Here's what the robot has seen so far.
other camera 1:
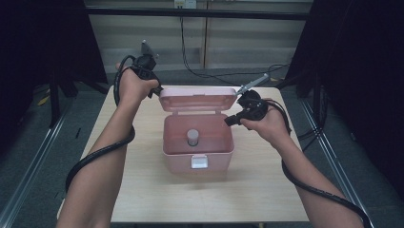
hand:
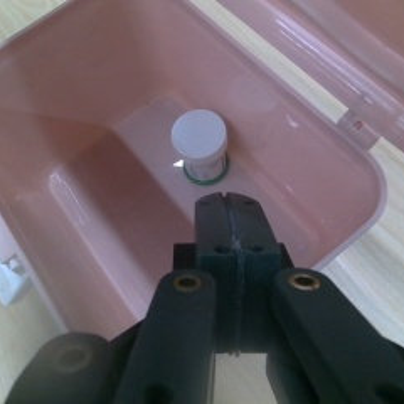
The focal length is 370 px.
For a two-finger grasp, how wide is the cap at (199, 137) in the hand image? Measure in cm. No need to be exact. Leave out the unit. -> 4
